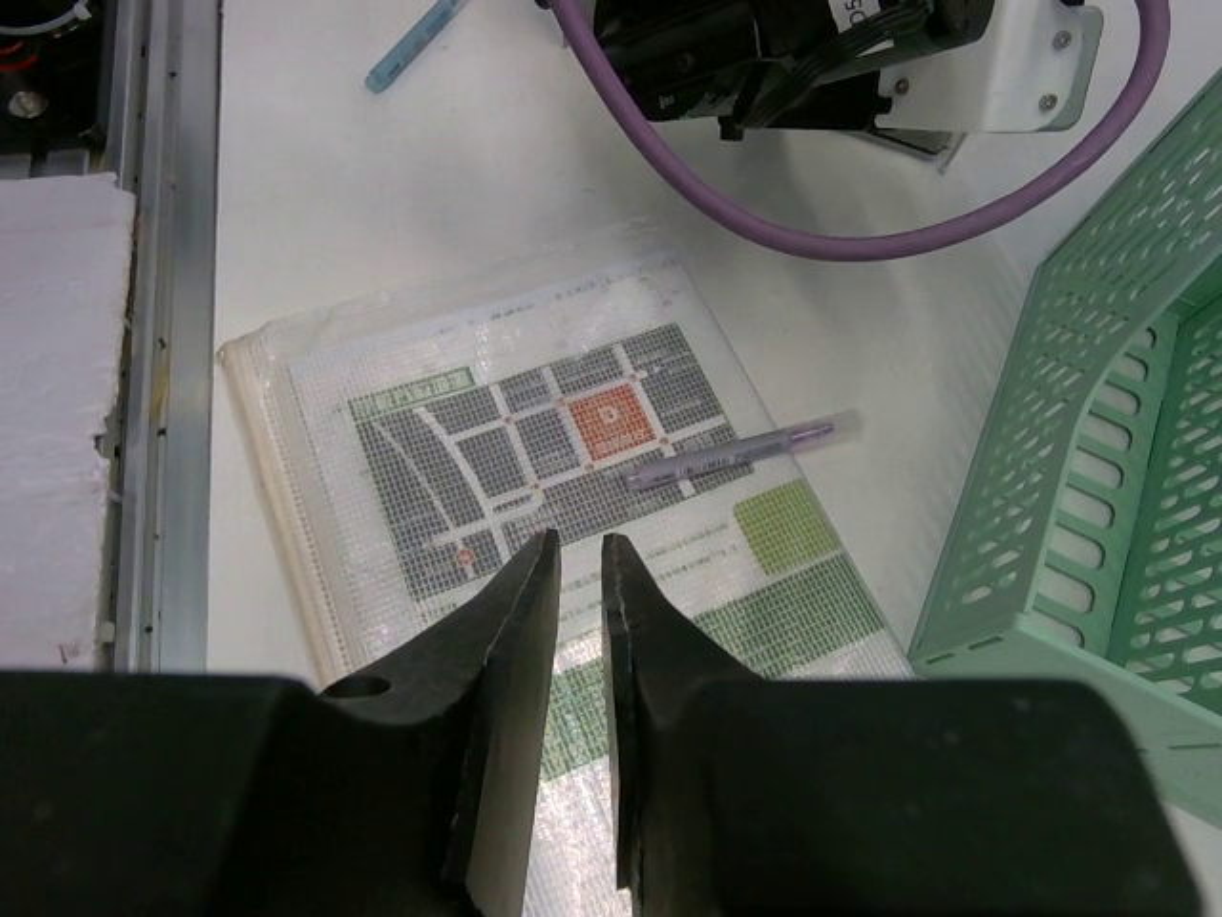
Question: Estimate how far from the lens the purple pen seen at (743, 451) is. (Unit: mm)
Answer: 358 mm

